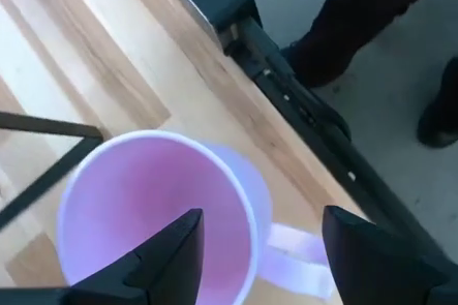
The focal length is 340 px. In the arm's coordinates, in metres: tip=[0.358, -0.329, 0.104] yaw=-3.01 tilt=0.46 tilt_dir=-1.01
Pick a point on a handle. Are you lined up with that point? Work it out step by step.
Handle: at (295, 268)
Spot straight below the gripper: (281, 204)
Offset right in the image ≈ 0.011 m
Offset up in the image ≈ -0.020 m
Image right, in the arm's axes = (cos(yaw), sin(yaw)) = (cos(-3.01), sin(-3.01)) = (-0.991, -0.131)
Image up, in the arm's axes = (-sin(yaw), cos(yaw)) = (0.131, -0.991)
Move = offset right × image right + offset up × image up = 0.011 × (-0.991, -0.131) + (-0.020) × (0.131, -0.991) = (-0.014, 0.018) m
Goal = tip + move = (0.358, -0.329) + (-0.014, 0.018) = (0.344, -0.311) m
Length of the move = √((-0.014)² + 0.018²) = 0.023 m
Lined up (within 0.02 m)? 0.023 ≥ 0.02, so no
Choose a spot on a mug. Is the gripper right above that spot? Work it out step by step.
Mug: at (152, 175)
Spot straight below the gripper: (281, 204)
Offset right in the image ≈ -0.066 m
Offset up in the image ≈ 0.018 m
Image right, in the arm's axes = (cos(yaw), sin(yaw)) = (cos(-3.01), sin(-3.01)) = (-0.991, -0.131)
Image up, in the arm's axes = (-sin(yaw), cos(yaw)) = (0.131, -0.991)
Move = offset right × image right + offset up × image up = -0.066 × (-0.991, -0.131) + 0.018 × (0.131, -0.991) = (0.068, -0.009) m
Goal = tip + move = (0.358, -0.329) + (0.068, -0.009) = (0.426, -0.338) m
Length of the move = √(0.068² + (-0.009)²) = 0.069 m
Lined up (within 0.02 m)? 0.069 ≥ 0.02, so no
